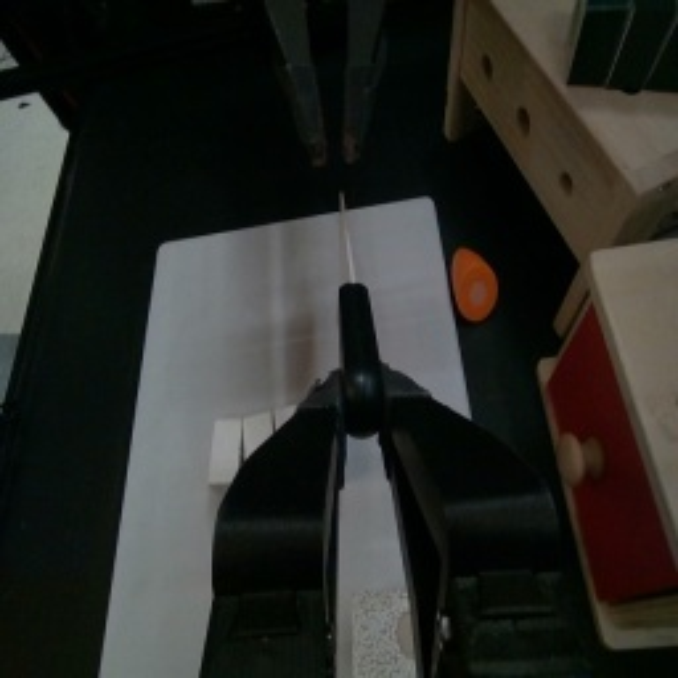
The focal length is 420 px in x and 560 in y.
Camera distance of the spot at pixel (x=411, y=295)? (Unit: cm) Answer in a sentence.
The camera depth at the spot at pixel (x=411, y=295) is 36 centimeters.
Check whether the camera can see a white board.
Yep.
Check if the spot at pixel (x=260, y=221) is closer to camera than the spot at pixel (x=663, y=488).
Nope.
